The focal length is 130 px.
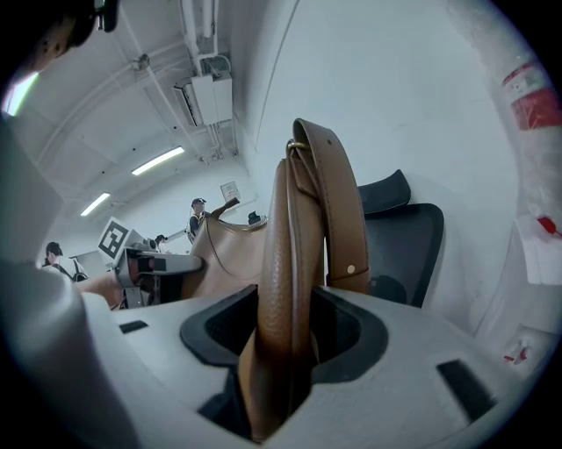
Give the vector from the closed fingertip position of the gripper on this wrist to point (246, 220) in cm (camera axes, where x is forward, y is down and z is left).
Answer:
(356.6, -7.5, 101.2)

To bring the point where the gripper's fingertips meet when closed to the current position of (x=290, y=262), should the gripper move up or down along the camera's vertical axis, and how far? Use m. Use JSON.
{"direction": "up", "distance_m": 0.022}

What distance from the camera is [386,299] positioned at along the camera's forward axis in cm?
38.5

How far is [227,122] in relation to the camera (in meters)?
2.240

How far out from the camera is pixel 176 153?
1.995m

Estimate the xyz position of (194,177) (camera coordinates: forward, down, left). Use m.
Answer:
(3.206, -1.226, 2.452)

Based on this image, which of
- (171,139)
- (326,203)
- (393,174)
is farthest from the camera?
(171,139)

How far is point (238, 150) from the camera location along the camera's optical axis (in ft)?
11.188

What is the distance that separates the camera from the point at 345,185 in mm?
116

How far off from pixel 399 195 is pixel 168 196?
4439 millimetres

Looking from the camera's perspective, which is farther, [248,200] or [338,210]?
[248,200]

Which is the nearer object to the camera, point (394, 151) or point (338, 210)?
point (338, 210)

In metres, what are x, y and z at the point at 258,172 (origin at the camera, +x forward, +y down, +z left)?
(2.479, -0.962, 0.463)

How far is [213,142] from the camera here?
2638 mm

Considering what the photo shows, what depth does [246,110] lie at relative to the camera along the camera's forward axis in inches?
67.27

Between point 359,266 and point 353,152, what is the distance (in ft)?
2.154

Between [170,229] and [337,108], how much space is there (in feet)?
13.832

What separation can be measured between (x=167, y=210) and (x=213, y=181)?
1558 millimetres

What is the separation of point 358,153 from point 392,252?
0.466 meters

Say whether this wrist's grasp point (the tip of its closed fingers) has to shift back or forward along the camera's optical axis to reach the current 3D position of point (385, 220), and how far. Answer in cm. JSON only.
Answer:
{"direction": "forward", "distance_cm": 36.7}

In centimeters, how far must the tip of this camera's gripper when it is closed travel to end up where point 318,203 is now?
7.8

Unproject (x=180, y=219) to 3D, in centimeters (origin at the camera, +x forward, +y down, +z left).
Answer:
(308.3, -4.5, 276.9)

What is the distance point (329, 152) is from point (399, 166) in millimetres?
514

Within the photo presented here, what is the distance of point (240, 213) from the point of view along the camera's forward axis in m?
3.632

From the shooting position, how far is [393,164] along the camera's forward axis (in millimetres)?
410

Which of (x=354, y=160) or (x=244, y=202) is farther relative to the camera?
(x=244, y=202)

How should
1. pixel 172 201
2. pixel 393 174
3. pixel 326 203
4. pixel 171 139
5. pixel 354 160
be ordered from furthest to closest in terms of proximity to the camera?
pixel 172 201, pixel 171 139, pixel 354 160, pixel 393 174, pixel 326 203
